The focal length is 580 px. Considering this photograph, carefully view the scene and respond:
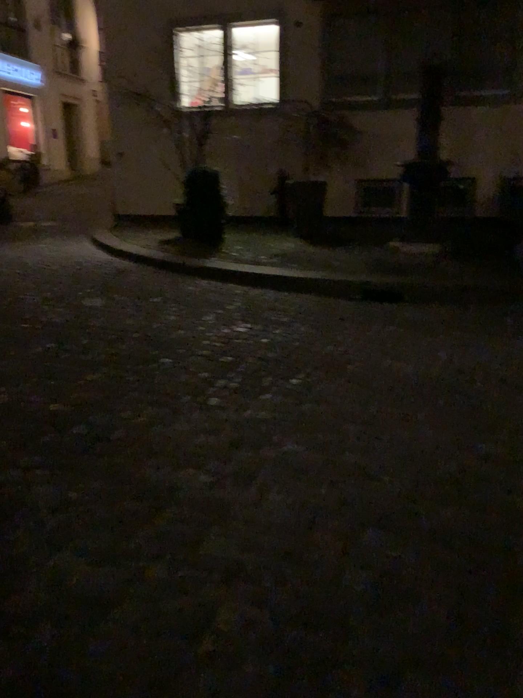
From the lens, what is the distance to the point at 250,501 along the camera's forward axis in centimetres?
225

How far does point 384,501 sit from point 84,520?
1.13 meters

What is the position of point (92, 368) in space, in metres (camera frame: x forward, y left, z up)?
(3.62, 1.05, -0.17)

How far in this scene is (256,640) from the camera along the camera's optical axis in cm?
163

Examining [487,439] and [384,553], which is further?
[487,439]

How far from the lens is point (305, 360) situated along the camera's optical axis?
12.2 ft

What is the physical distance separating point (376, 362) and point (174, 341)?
4.67 feet

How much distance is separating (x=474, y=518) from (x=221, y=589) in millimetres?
971

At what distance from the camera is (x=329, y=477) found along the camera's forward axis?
2408mm

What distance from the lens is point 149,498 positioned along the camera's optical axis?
227 cm

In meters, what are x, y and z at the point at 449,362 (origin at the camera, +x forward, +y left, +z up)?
(3.65, -1.19, -0.13)

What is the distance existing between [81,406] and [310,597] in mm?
1795

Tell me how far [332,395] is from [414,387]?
1.58 feet

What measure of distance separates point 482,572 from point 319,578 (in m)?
0.52

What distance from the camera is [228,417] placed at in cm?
296

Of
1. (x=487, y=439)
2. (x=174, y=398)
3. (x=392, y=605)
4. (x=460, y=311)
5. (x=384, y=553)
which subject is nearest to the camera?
(x=392, y=605)

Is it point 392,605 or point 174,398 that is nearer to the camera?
point 392,605

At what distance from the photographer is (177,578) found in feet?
6.04

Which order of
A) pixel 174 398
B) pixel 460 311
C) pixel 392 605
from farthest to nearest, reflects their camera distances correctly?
pixel 460 311 → pixel 174 398 → pixel 392 605

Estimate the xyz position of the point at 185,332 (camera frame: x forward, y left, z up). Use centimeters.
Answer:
(429, 56, 6)

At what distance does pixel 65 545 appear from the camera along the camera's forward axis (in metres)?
2.02

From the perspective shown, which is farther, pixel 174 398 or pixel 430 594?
pixel 174 398

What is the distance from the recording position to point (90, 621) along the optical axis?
1693mm
